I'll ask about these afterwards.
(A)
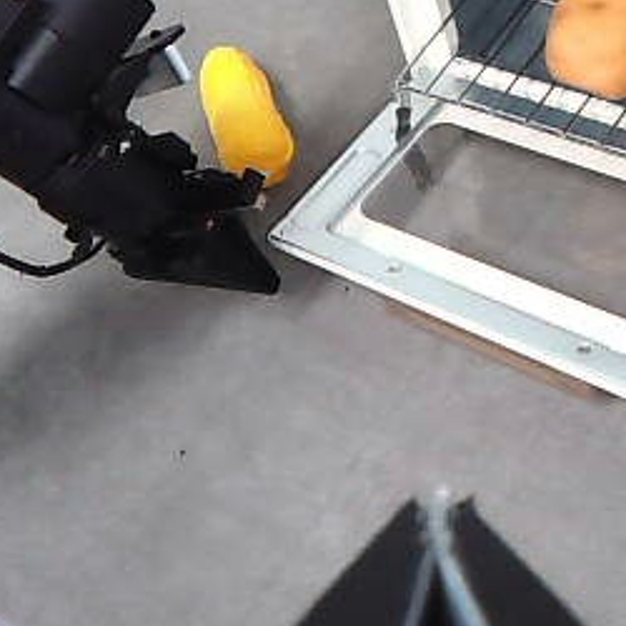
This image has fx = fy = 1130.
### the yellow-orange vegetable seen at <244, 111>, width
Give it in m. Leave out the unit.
0.049

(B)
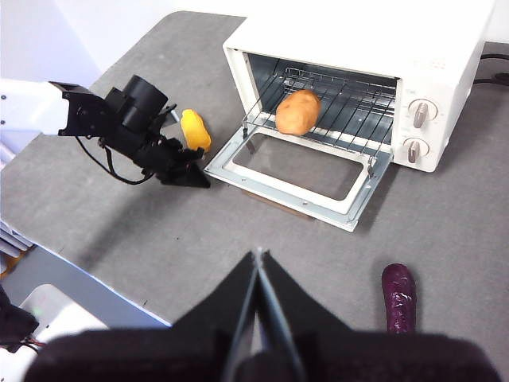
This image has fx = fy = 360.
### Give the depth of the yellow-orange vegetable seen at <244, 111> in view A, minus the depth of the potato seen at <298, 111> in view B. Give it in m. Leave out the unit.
0.151

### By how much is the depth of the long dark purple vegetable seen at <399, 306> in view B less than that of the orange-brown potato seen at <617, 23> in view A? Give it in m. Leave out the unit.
0.124

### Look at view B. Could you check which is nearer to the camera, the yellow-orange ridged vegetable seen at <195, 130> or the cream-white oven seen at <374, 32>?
cream-white oven

